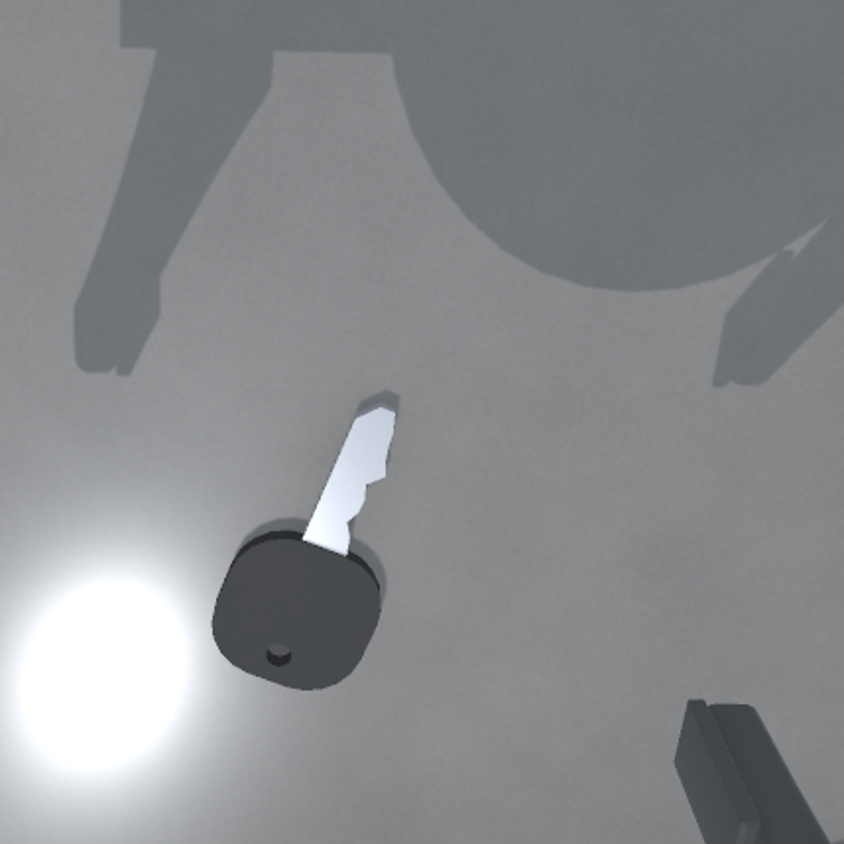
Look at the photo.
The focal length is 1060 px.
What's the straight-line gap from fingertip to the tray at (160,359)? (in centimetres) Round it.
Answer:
The gap is 6 cm.
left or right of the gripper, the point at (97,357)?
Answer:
Left!
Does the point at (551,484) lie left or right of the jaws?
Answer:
That's right.
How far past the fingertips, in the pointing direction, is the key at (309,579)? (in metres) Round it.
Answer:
Still 0.04 m.
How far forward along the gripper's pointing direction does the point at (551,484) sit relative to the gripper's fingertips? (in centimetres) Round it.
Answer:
I'd say 5 cm.
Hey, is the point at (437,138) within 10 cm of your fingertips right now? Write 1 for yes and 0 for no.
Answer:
1
